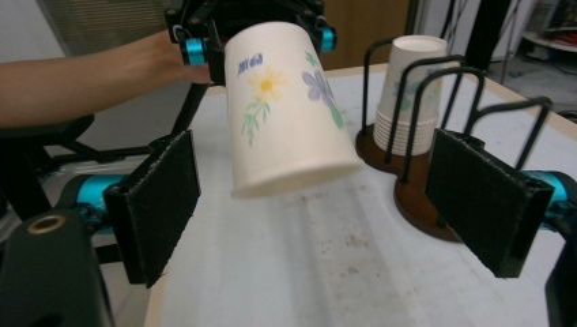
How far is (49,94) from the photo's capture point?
337 millimetres

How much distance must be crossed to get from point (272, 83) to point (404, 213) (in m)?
0.22

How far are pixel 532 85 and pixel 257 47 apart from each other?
248.7 cm

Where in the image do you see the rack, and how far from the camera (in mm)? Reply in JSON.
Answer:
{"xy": [417, 196], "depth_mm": 303}

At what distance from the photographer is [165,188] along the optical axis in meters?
0.08

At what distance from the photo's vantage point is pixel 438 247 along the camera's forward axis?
26.6 cm

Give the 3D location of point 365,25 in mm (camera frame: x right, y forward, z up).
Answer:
(483, 1843, 862)

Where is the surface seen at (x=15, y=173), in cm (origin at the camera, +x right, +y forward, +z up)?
(-47.2, 50.9, -1.8)

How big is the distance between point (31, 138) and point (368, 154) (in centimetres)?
50.1

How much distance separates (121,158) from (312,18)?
1725 millimetres

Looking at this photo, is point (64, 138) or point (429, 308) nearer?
point (429, 308)

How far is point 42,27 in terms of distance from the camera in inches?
79.81

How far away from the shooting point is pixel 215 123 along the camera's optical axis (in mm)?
474

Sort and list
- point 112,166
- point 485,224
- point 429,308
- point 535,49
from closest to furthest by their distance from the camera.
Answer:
point 485,224 < point 429,308 < point 112,166 < point 535,49

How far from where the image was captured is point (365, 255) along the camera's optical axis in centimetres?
26.5

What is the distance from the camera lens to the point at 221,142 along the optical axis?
16.84 inches

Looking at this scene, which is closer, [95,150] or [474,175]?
[474,175]

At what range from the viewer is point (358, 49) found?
1.95 m

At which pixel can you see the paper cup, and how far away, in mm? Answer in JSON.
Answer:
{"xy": [286, 102], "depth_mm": 132}
